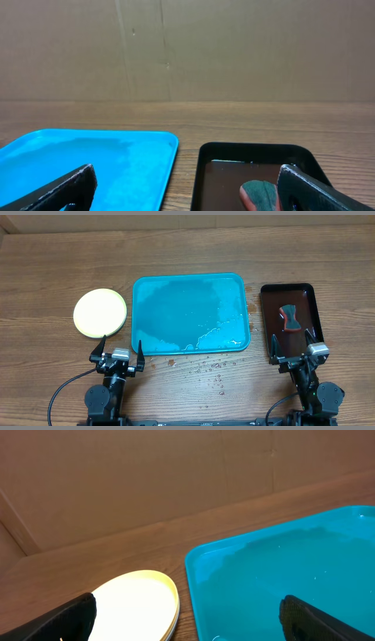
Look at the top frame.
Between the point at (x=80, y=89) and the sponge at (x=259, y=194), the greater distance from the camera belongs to the point at (x=80, y=89).
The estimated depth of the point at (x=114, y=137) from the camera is nineteen inches.
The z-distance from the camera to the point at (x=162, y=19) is twenty-two inches.
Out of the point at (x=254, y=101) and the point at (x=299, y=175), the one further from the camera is the point at (x=254, y=101).
